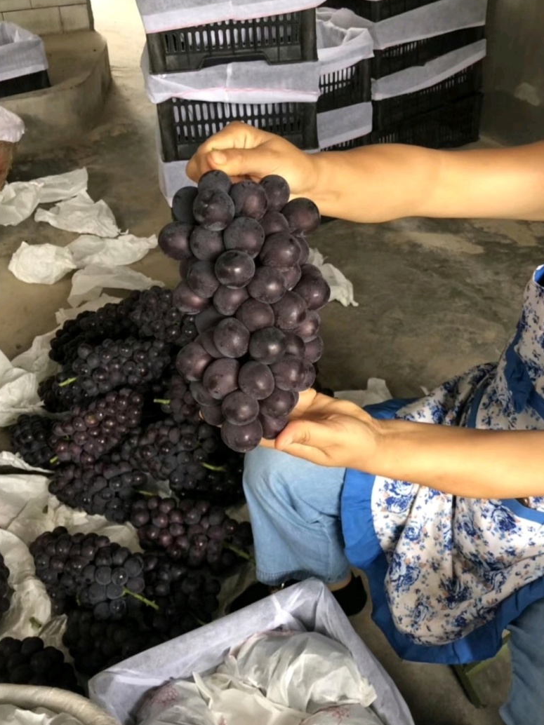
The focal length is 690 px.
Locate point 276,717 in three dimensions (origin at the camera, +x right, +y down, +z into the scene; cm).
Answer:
(1, 65, 126)

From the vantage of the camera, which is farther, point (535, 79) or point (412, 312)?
point (535, 79)

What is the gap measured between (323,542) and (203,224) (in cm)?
77

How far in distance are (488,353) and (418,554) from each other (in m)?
1.22

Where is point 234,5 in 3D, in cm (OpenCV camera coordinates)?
(-12, -118, 225)

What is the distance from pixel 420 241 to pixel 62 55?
2700mm

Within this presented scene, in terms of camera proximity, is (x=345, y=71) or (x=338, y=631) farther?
(x=345, y=71)

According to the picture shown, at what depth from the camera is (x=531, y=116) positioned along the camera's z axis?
3303 millimetres

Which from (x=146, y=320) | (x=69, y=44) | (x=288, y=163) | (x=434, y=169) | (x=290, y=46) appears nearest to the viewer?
(x=288, y=163)

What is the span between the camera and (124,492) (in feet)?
5.77

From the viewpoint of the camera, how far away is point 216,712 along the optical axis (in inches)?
49.3

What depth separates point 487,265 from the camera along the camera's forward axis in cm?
274

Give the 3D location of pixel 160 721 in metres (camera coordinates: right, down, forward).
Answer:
(-0.20, 0.64, 1.22)

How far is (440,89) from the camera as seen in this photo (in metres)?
3.29

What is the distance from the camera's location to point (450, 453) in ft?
3.30

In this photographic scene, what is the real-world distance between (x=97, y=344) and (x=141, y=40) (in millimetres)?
3937

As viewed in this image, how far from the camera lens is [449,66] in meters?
3.18

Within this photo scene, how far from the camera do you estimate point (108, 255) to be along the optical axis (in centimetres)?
273

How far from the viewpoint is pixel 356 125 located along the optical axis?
2.93 m

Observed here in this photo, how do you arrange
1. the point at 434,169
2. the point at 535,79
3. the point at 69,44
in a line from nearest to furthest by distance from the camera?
the point at 434,169 < the point at 535,79 < the point at 69,44

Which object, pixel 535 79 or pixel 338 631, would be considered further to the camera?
pixel 535 79

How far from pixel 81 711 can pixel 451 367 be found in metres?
1.62

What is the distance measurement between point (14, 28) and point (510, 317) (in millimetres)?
2931
